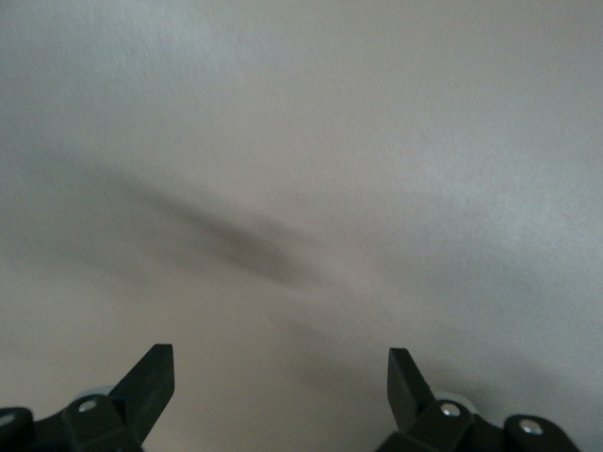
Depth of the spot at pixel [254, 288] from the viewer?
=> roughly 8.9 in
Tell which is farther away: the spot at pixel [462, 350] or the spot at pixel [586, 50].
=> the spot at pixel [462, 350]
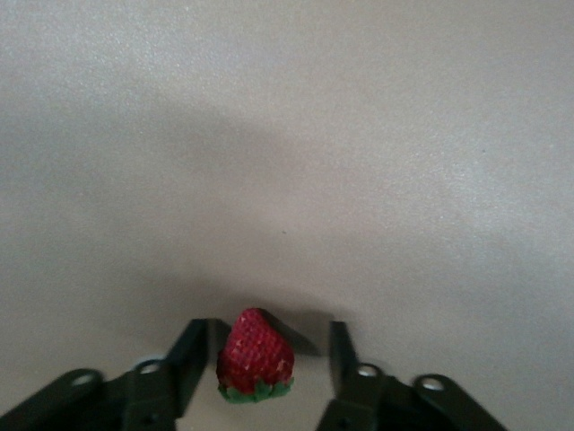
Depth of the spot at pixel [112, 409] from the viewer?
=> roughly 4.1 in
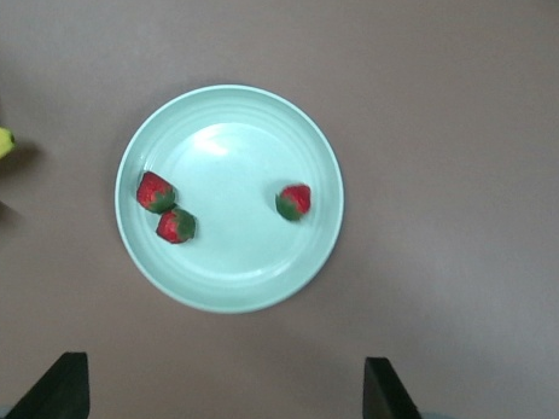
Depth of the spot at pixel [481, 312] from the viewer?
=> roughly 18.1 in
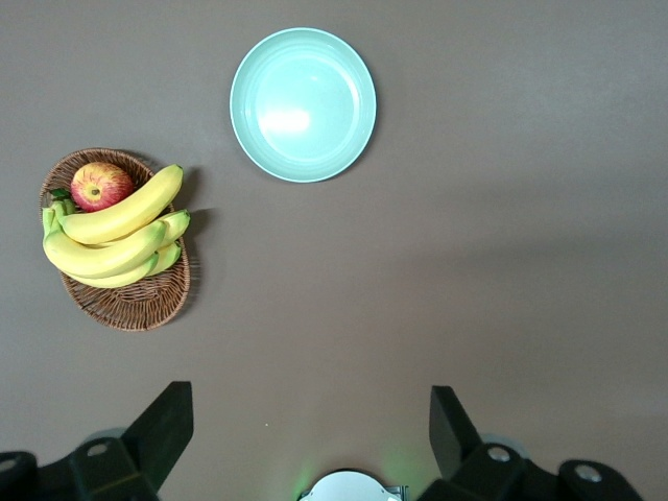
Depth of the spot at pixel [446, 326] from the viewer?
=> roughly 25.0 in
